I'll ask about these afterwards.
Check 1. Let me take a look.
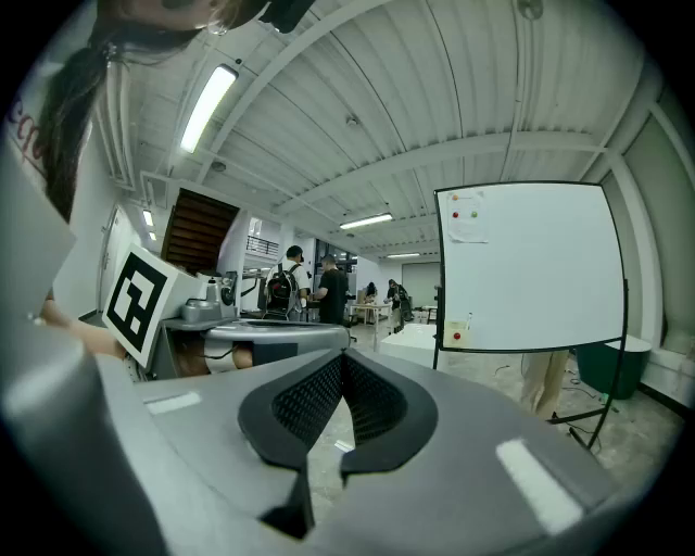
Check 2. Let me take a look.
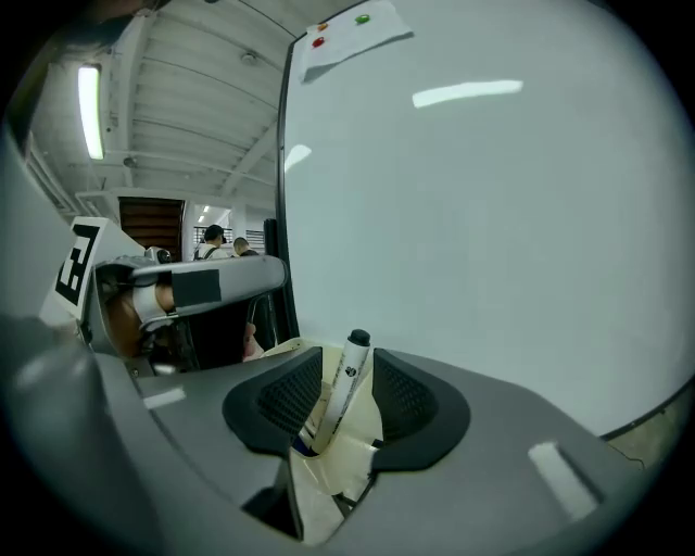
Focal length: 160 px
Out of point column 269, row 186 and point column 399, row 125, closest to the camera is point column 399, row 125.
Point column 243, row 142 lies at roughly 1.52 meters from the camera.
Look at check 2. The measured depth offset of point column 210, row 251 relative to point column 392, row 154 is 0.97 meters.
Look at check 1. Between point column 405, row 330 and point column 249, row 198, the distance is 3.36 meters.
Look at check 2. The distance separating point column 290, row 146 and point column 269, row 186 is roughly 3.16 meters.
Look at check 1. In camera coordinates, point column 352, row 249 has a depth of 4.12 meters.
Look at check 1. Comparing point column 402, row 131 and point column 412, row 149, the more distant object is point column 412, row 149.
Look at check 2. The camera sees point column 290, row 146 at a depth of 0.19 meters.
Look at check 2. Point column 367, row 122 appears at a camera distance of 0.13 meters.
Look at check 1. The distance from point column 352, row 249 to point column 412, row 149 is 2.73 meters.
